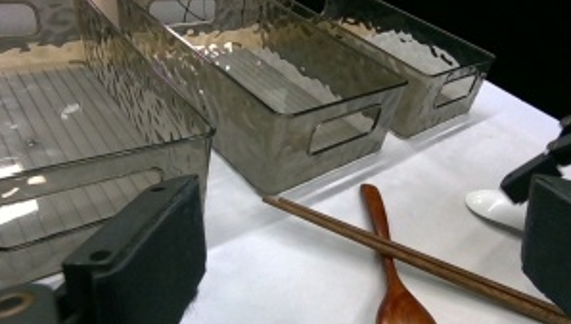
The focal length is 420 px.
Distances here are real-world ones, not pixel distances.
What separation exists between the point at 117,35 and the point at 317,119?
0.572ft

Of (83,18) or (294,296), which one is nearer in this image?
(294,296)

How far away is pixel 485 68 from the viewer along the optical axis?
46.8cm

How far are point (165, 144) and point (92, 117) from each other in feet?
0.547

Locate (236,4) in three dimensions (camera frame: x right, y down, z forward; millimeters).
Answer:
(-57, -190, 513)

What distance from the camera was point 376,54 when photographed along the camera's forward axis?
0.427 metres

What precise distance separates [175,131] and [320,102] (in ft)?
0.663

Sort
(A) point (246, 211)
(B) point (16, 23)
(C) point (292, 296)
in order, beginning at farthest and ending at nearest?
(B) point (16, 23) → (A) point (246, 211) → (C) point (292, 296)

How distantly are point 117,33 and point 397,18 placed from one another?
37.2 centimetres

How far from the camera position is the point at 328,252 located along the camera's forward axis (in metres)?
0.293

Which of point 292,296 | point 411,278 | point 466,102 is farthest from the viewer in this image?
point 466,102

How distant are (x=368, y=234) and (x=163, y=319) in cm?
23.0

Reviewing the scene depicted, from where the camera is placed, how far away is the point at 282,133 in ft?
0.954

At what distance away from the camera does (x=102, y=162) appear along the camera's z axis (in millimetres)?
217

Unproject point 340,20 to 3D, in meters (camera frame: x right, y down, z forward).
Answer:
(0.085, -0.217, 0.633)

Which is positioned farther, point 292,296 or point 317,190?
point 317,190

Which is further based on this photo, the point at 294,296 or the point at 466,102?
the point at 466,102

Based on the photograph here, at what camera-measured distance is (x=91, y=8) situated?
38.1cm

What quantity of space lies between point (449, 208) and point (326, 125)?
14.5 centimetres

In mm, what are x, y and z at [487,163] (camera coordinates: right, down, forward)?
(217, 2, 425)

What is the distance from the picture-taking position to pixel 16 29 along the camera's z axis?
39.9 centimetres

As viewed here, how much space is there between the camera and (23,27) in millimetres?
401

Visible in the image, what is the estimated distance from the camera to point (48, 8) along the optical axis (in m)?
0.399
